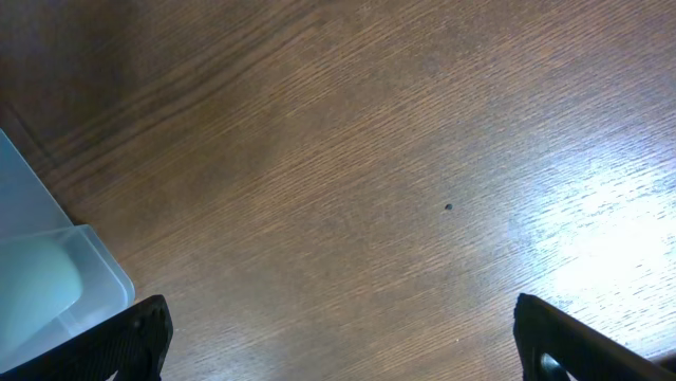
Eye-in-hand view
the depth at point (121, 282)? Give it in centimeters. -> ~27.4cm
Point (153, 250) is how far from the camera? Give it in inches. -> ~10.5in
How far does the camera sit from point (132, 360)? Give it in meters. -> ~0.082m
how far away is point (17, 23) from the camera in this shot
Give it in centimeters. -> ~25.0cm
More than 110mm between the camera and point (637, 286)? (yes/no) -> yes
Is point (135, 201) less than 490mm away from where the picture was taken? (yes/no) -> yes
